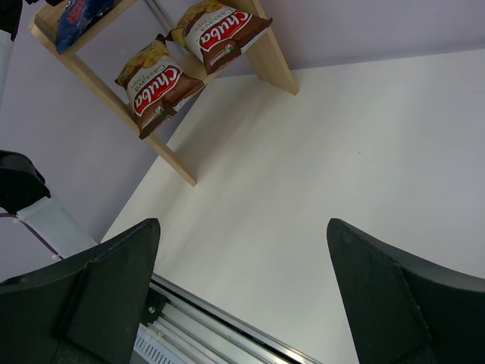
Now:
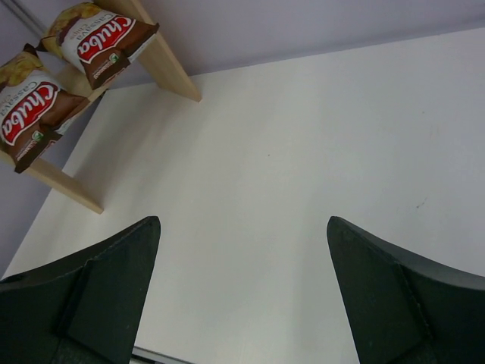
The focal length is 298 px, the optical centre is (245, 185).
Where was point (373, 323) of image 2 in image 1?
on the gripper
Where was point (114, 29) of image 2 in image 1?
[232, 22]
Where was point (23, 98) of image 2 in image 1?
[153, 78]
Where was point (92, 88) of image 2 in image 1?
[207, 73]
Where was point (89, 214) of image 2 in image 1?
[184, 185]
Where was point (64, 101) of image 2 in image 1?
[183, 83]
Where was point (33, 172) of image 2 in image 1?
[149, 140]
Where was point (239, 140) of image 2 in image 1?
[330, 135]
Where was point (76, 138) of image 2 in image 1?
[181, 118]
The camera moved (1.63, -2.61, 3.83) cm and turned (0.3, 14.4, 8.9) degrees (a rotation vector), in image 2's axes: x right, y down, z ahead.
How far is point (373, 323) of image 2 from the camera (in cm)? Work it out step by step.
Same point in image 1: it moves with the camera, so can't triangulate
Depth by eye ≈ 9.8 cm
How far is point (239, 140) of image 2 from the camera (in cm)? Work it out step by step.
Same point in image 1: (330, 135)
Lens distortion: small
With the camera's turn undone = (330, 135) rotated by (-0.3, -14.4, -8.9) degrees = (245, 132)
Parallax in y = 132 - 140 = -8 px, too small to triangulate
Depth by eye ≈ 68.3 cm
